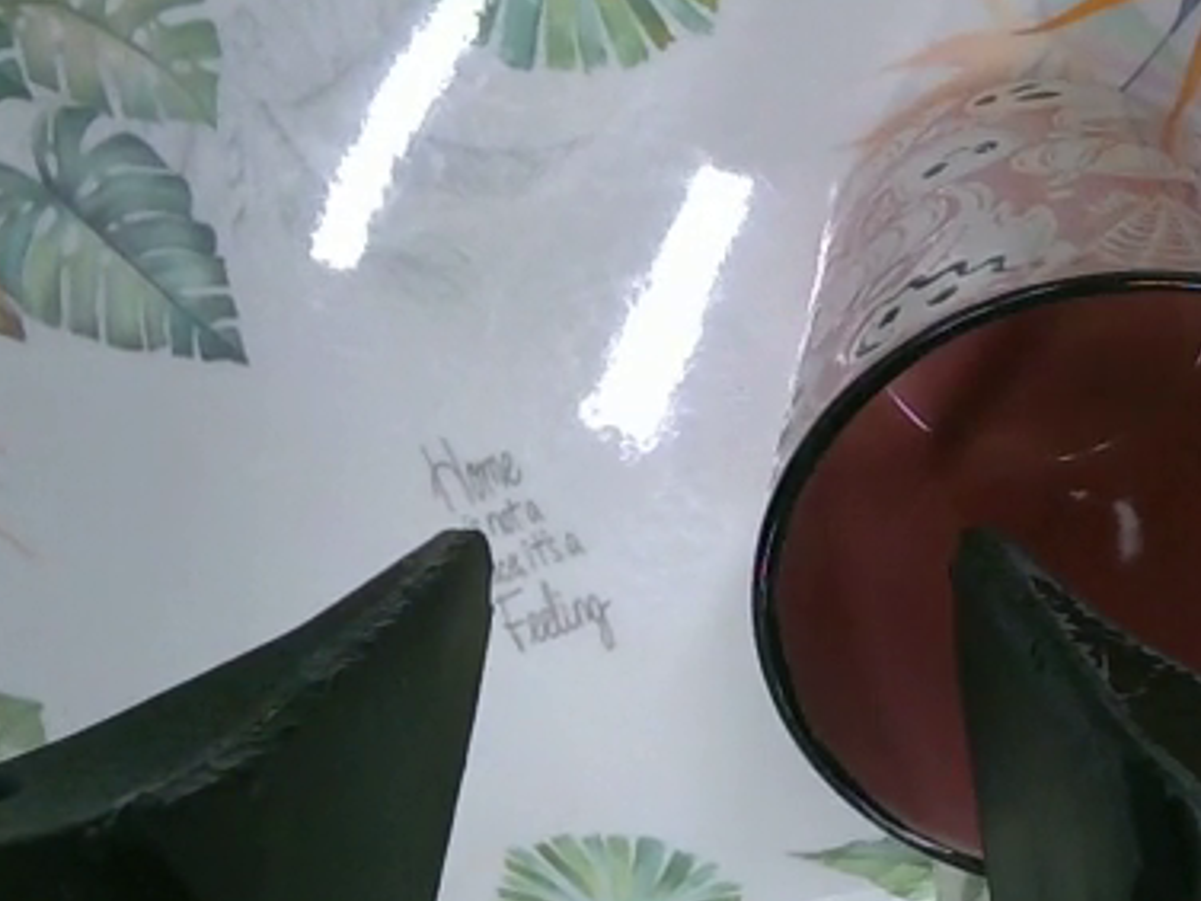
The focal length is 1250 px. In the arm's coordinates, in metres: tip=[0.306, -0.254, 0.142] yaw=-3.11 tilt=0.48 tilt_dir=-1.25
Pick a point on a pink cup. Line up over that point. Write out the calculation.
Pink cup: pixel (1081, 343)
Going straight down, the gripper lands at: (826, 262)
Error right in the image: about 0.053 m
Error up in the image: about -0.013 m
Image right, in the arm's axes = (cos(yaw), sin(yaw)) = (cos(-3.11), sin(-3.11)) = (-1.000, -0.032)
Image up, in the arm's axes = (-sin(yaw), cos(yaw)) = (0.032, -1.000)
Move = error right * image right + error up * image up = 0.053 * (-1.000, -0.032) + (-0.013) * (0.032, -1.000) = (-0.053, 0.011) m
Target = tip + move = (0.306, -0.254) + (-0.053, 0.011) = (0.253, -0.243) m
Distance to move = sqrt((-0.053)^2 + 0.011^2) = 0.054 m
Already lined up (within 0.02 m)? 0.054 >= 0.02, so no
